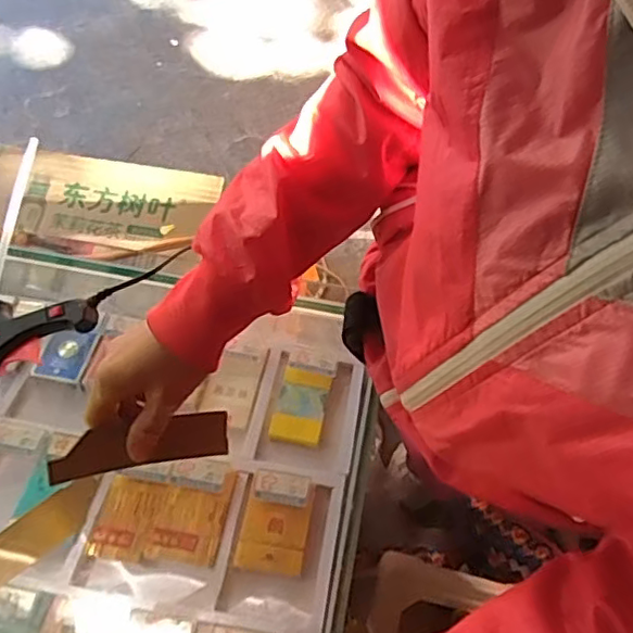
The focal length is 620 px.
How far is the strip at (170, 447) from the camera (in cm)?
44.0
